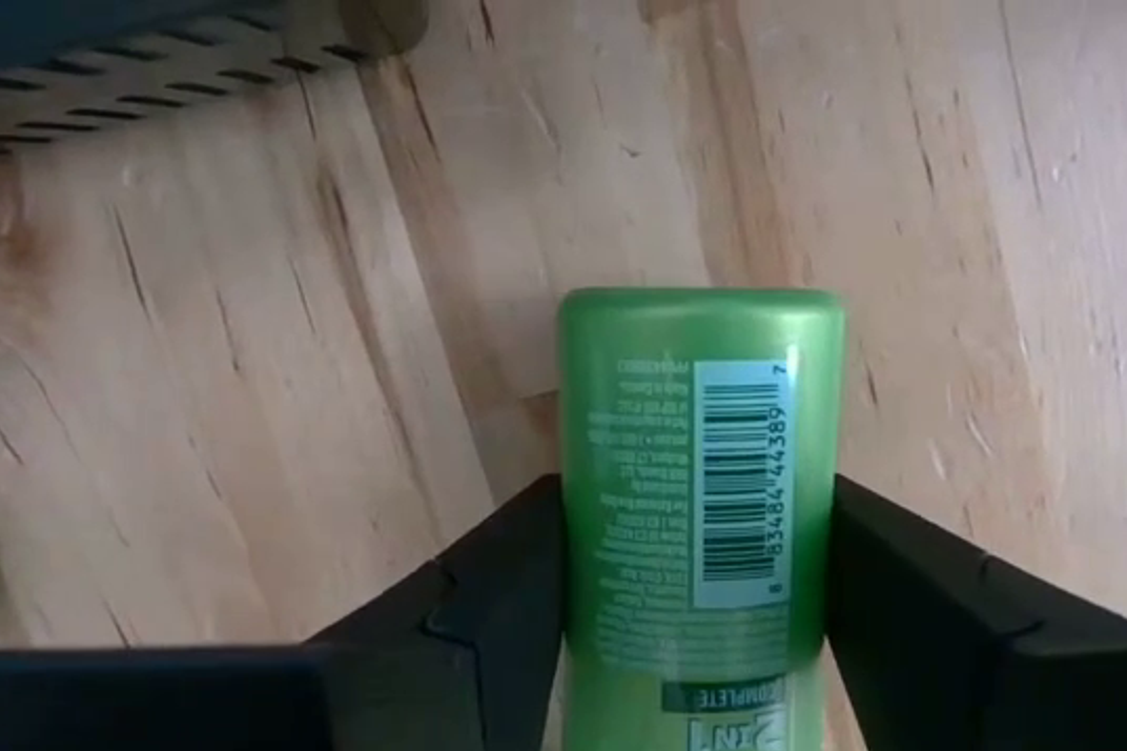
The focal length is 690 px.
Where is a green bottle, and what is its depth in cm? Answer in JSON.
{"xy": [699, 367], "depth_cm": 7.8}
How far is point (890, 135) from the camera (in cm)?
9.8
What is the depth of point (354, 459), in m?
0.109
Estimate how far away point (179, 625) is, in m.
0.115
